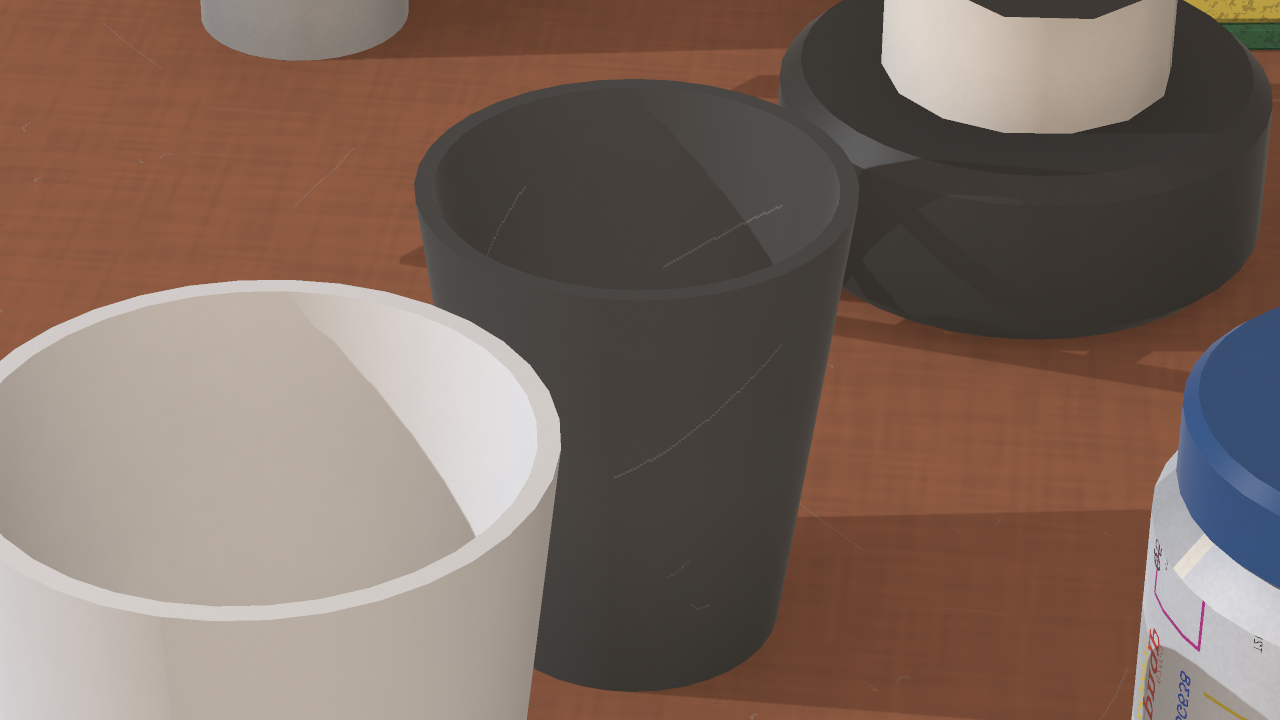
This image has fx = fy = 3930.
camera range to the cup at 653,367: 23.5 inches
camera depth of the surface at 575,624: 24.9 inches
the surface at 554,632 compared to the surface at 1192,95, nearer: the surface at 554,632
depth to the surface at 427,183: 24.3 inches
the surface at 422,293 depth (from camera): 29.3 inches
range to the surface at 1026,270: 28.3 inches
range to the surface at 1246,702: 21.0 inches
